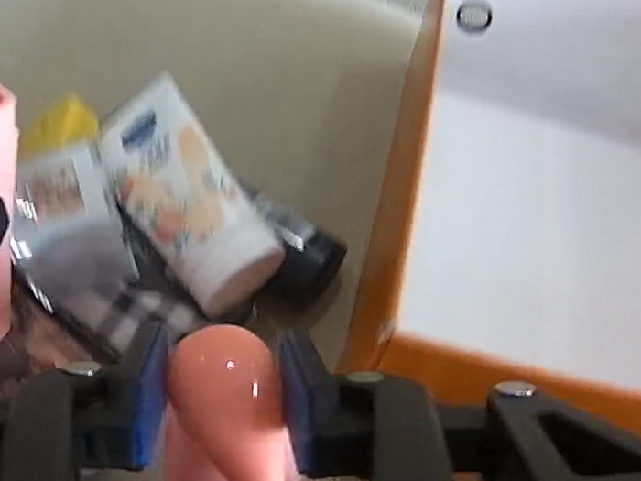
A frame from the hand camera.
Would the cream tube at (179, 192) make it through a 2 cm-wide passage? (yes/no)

No

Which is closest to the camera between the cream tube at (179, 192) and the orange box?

cream tube

